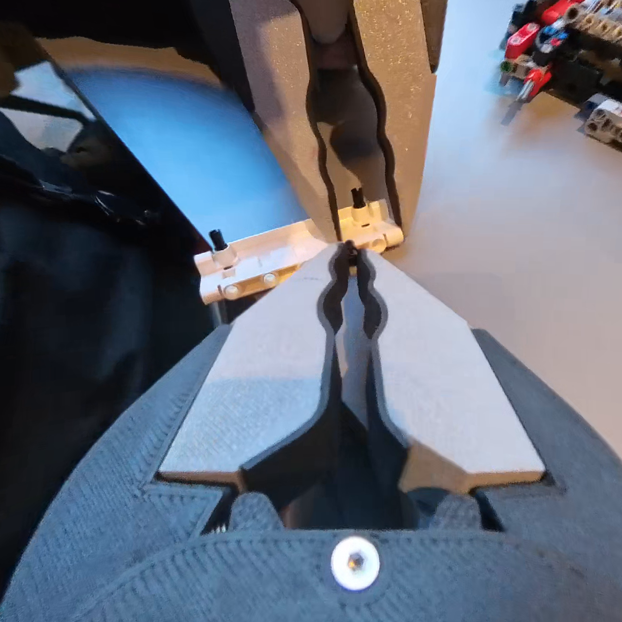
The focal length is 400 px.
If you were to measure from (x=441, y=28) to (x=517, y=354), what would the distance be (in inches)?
5.01

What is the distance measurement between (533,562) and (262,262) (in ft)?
0.481

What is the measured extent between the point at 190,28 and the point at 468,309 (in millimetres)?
250

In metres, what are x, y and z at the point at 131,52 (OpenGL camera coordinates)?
(-0.118, 0.175, -0.273)

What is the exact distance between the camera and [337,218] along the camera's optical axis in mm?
169

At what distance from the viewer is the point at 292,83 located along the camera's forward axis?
149 millimetres

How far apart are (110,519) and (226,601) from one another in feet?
0.078

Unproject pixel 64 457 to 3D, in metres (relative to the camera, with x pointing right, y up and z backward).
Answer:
(-0.087, -0.052, -0.157)

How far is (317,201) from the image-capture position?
6.41 inches

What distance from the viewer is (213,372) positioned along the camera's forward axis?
87 mm

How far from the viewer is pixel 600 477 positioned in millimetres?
61

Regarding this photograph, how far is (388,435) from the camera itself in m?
0.071

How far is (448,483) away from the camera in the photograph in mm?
64

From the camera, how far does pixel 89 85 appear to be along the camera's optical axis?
0.260m

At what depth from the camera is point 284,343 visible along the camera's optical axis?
0.092m

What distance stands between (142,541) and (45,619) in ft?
0.039

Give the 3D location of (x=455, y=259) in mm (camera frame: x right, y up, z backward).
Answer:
(66, 24, -171)

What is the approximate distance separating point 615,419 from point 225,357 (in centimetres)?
13.8
